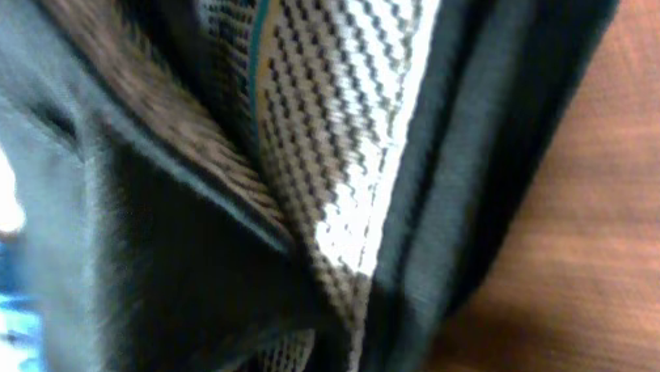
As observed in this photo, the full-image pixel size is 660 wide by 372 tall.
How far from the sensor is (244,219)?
10.1cm

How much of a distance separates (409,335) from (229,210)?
1.97 inches

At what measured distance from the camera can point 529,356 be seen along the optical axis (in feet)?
0.280

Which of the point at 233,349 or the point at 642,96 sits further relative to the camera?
the point at 233,349

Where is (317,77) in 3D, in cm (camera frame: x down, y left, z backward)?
(-2.3, 0.3, -9.2)

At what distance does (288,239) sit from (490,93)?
0.054 metres

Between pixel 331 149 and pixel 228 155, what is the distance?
3.0 cm

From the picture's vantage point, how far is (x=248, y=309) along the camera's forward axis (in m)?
0.093

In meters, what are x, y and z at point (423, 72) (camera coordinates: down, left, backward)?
(-0.023, -0.019, -0.085)

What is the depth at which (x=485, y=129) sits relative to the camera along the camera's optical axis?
8.5 cm

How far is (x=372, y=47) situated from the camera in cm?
8.6

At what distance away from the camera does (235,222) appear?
0.333 feet

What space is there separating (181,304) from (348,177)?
0.045 metres

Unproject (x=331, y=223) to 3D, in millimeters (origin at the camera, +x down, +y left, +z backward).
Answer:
(8, 0, -96)

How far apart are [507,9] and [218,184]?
0.072 m

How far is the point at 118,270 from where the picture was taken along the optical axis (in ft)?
0.294

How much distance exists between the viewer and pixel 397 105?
0.287ft

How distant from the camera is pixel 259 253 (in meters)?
0.101

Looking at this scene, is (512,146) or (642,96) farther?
(512,146)

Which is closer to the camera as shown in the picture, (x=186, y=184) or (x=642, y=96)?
(x=642, y=96)

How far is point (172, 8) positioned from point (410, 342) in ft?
0.357
